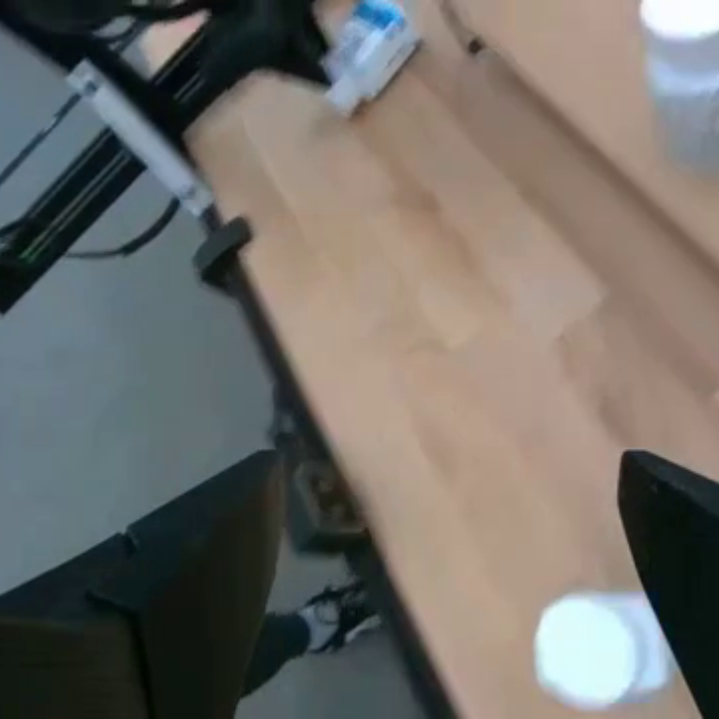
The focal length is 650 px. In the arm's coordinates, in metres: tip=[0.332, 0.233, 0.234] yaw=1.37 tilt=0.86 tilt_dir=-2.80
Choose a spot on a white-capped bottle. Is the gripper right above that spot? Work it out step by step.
White-capped bottle: pixel (604, 642)
Spot straight below the gripper: (689, 555)
Offset right in the image ≈ -0.022 m
Offset up in the image ≈ -0.035 m
Image right, in the arm's axes = (cos(yaw), sin(yaw)) = (cos(1.37), sin(1.37)) = (0.199, 0.980)
Image up, in the arm's axes = (-sin(yaw), cos(yaw)) = (-0.980, 0.199)
Move = offset right × image right + offset up × image up = -0.022 × (0.199, 0.980) + (-0.035) × (-0.980, 0.199) = (0.030, -0.029) m
New position = tip + move = (0.332, 0.233) + (0.030, -0.029) = (0.362, 0.204) m
Length of the move = √(0.030² + (-0.029)²) = 0.042 m
Lined up (within 0.02 m)? 0.042 ≥ 0.02, so no
